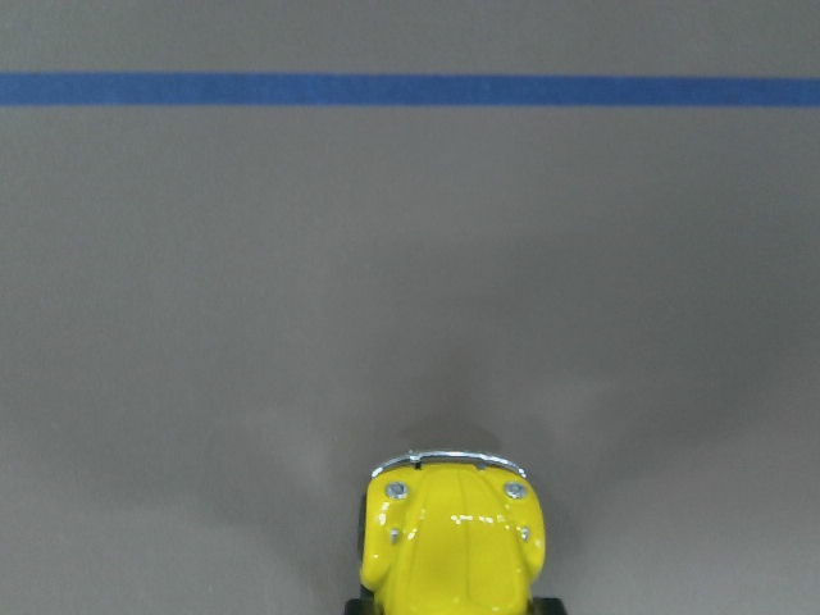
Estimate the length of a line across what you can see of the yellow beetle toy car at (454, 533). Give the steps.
True size ≈ 4.4 cm
Opposite edges: (360, 533), (545, 533)
Size in pixels = 545 − 360 = 185 px
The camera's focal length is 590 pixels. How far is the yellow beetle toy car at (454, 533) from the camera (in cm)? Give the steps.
Distance from the camera = focal length × true size ÷ size in pixels = 590 × 4.4 ÷ 185 = 14.0 cm
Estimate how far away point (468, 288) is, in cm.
18.1
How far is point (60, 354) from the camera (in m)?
0.167
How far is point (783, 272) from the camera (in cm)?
19.5
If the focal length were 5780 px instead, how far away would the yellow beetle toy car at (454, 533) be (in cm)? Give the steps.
Distance from the camera = focal length × true size ÷ size in pixels = 5780 × 4.4 ÷ 185 = 137.5 cm
